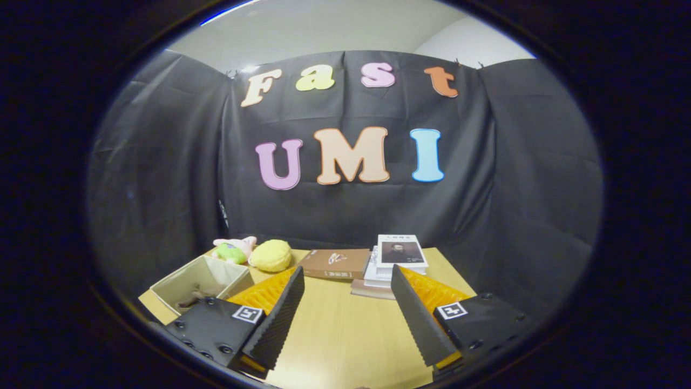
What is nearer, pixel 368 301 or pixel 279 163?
pixel 368 301

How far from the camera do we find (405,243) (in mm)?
679

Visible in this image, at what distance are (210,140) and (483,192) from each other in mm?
1691

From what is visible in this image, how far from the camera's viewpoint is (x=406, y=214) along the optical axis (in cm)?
90.6

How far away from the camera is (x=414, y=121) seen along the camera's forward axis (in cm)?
80.7

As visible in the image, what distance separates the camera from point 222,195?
37.95 inches

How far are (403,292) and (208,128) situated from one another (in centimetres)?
130.8

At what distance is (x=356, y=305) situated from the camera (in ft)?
1.494

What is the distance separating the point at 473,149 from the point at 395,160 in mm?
445

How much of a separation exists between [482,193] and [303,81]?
1295 millimetres

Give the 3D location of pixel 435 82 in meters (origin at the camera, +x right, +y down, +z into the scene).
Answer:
(0.511, -0.805, 0.725)

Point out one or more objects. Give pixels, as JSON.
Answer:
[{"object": "plain light-coloured room wall", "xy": [323, 27]}]

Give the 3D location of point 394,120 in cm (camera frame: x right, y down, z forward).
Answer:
(23.7, -48.8, 82.1)

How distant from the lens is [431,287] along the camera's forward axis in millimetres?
98

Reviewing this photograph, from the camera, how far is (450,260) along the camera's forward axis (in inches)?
34.95

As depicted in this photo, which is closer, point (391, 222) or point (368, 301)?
point (368, 301)

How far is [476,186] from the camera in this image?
0.776 m
